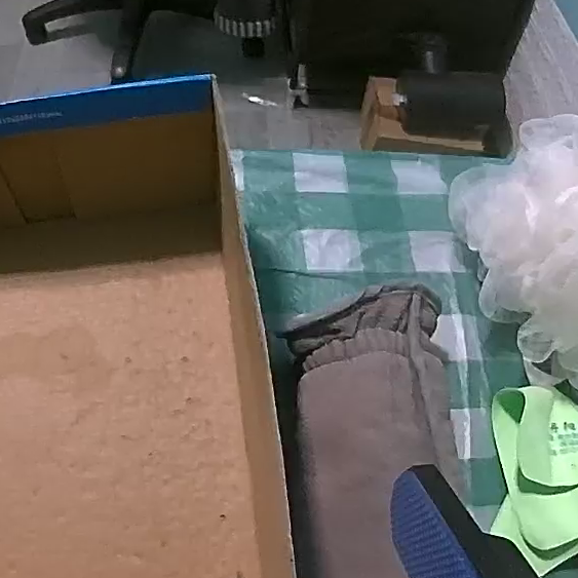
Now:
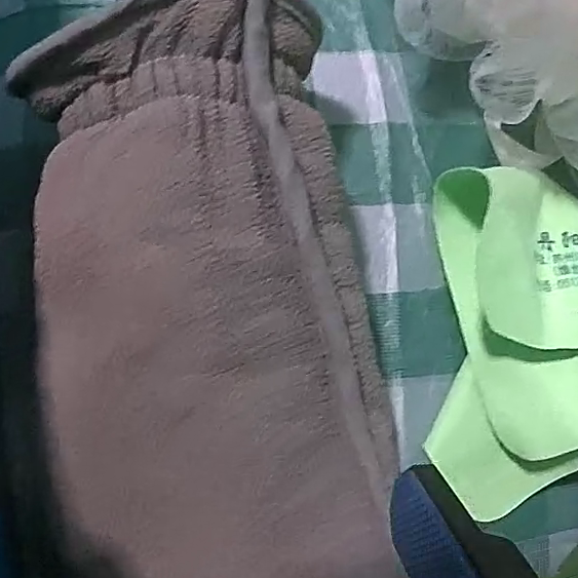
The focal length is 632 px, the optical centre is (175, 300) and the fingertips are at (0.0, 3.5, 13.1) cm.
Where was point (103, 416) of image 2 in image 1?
[343, 511]
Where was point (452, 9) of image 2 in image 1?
[511, 298]
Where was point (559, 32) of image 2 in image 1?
[568, 314]
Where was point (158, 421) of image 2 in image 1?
[369, 517]
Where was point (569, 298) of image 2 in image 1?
[567, 458]
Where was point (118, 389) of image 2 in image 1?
[351, 498]
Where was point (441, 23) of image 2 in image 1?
[504, 304]
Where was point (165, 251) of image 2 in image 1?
[376, 432]
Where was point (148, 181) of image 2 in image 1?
[367, 397]
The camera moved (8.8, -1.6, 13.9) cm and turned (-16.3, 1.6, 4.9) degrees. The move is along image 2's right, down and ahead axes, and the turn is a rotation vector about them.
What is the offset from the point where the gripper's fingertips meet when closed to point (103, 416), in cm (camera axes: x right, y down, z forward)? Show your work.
Same point in image 1: (343, 511)
Lens distortion: too large to triangulate
Estimated depth ≈ 15.1 cm
Right of the camera = (x − centre x) × depth ÷ focal length = (103 − 175) × 15.1 ÷ 632 = -1.7 cm
Down from the camera = (y − centre y) × depth ÷ focal length = (416 − 300) × 15.1 ÷ 632 = 2.8 cm
Offset = (right, down, depth) − fingertips = (-1.7, 2.8, 15.1) − (0.0, 3.5, 13.1) = (-1.7, -0.7, 2.0) cm
Between the fingers? no
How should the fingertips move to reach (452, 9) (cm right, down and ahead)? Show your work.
Same point in image 1: (511, 298)
Lens distortion: too large to triangulate
Estimated depth ≈ 16.5 cm
Right of the camera ≈ 8.5 cm
Down from the camera ≈ -8.9 cm
Offset = (right, down, depth) − fingertips = (8.5, -8.9, 16.5) − (0.0, 3.5, 13.1) = (8.5, -12.4, 3.4) cm
Between the fingers? no
